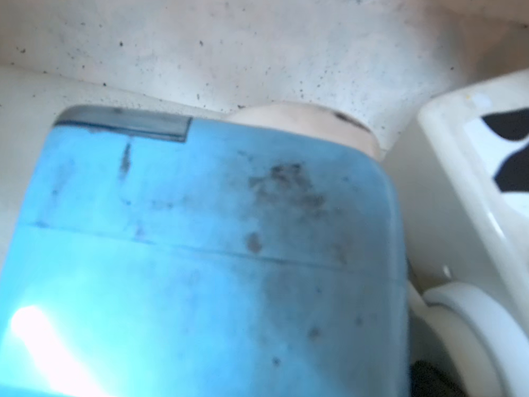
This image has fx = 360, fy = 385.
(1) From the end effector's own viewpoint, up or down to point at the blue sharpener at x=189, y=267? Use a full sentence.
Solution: In this camera frame, the fingers aim at the blue sharpener at x=189, y=267 once they move up.
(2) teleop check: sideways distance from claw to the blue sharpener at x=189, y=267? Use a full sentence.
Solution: The sideways correction needed to align the end effector with the blue sharpener at x=189, y=267 is 0.010 m left.
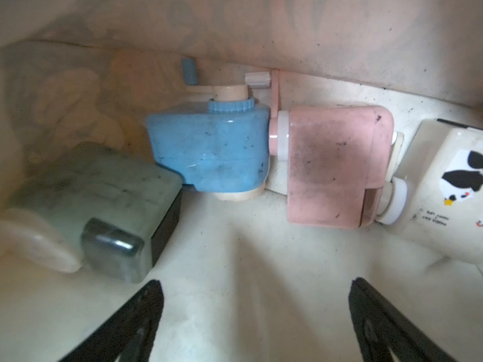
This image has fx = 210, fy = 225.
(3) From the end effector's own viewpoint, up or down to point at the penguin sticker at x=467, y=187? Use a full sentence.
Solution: In this camera frame, the fingers aim at the penguin sticker at x=467, y=187 once they move up.
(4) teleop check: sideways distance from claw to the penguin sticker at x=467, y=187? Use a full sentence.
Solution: The sideways correction needed to align the end effector with the penguin sticker at x=467, y=187 is 0.128 m right.
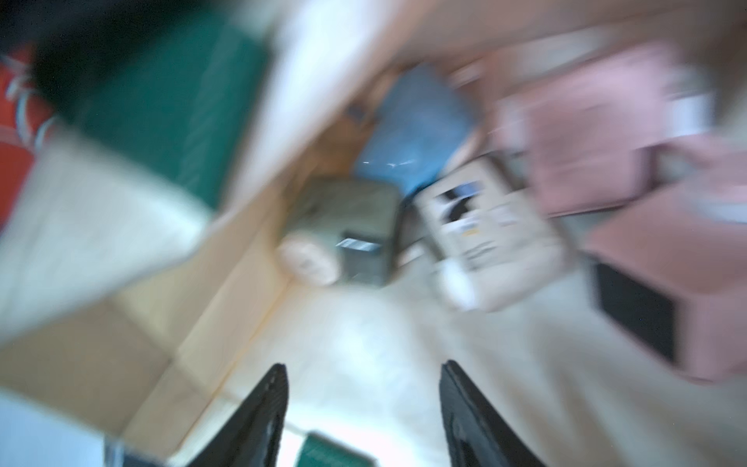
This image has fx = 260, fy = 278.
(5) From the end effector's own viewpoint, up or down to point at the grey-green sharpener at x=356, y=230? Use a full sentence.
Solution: In this camera frame, the fingers aim at the grey-green sharpener at x=356, y=230 once they move up.
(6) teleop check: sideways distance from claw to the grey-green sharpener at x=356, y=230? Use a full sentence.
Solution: The sideways correction needed to align the end effector with the grey-green sharpener at x=356, y=230 is 0.008 m left.
